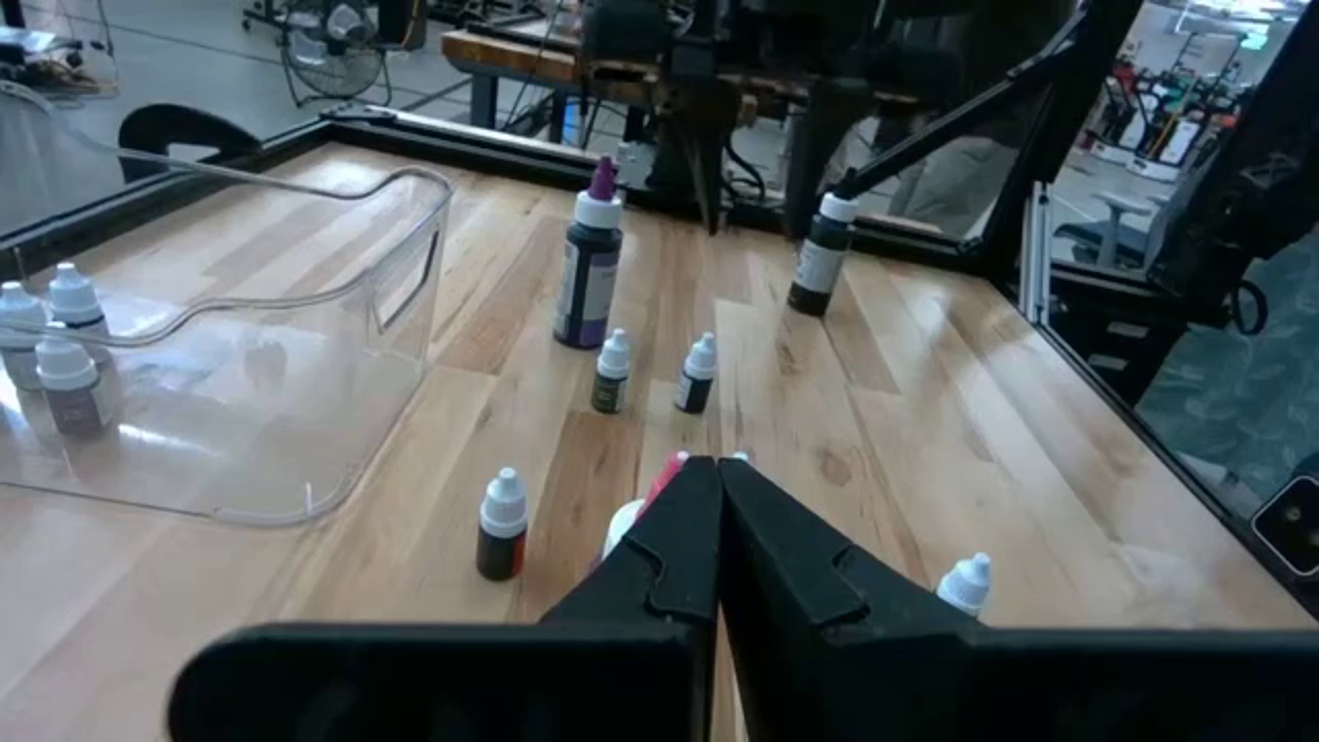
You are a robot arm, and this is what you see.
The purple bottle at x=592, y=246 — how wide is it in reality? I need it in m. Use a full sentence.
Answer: To fit around the purple bottle at x=592, y=246, the fingers should spread 0.034 m.
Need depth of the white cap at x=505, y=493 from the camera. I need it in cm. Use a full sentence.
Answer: The range from the camera to the white cap at x=505, y=493 is 24.9 cm.
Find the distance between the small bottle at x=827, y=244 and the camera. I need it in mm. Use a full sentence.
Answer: From where the picture was taken, the small bottle at x=827, y=244 is about 528 mm away.
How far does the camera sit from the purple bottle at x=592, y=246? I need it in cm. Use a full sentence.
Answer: From the viewpoint of this photo, the purple bottle at x=592, y=246 is 39.8 cm away.
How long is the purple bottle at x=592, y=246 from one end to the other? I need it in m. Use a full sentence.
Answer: The actual length of the purple bottle at x=592, y=246 is close to 0.118 m.
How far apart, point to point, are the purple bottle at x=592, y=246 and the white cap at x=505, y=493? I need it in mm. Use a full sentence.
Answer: The distance separating the purple bottle at x=592, y=246 and the white cap at x=505, y=493 is roughly 193 mm.
